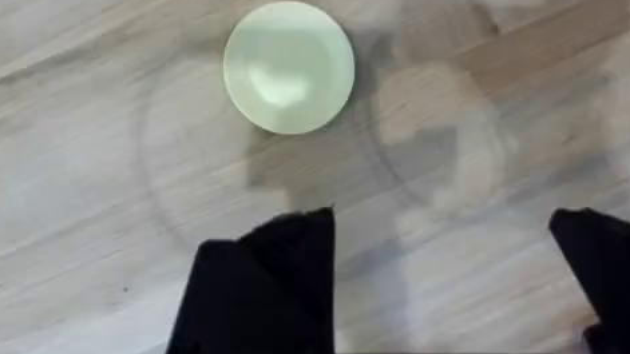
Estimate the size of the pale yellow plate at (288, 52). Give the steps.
True size ≈ 11.3 cm
Edges: (288, 2), (288, 132)
Apparent size = 132 − 2 = 130 px
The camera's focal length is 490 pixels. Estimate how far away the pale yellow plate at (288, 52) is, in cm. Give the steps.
Distance = focal length × true size ÷ apparent size = 490 × 11.3 ÷ 130 = 42.6 cm
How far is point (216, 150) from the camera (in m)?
0.443
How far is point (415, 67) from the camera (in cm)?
44.9
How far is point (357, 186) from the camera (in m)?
0.463
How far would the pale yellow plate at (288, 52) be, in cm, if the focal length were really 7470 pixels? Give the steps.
Distance = focal length × true size ÷ apparent size = 7470 × 11.3 ÷ 130 = 649.3 cm
